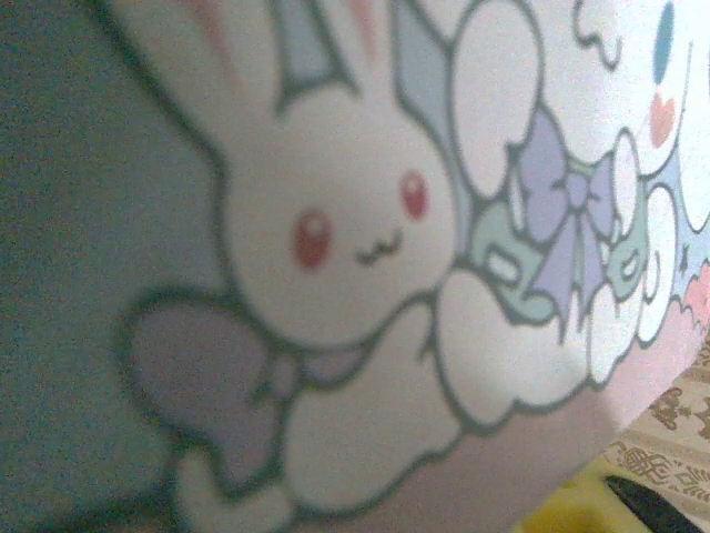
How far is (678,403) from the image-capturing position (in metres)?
0.488
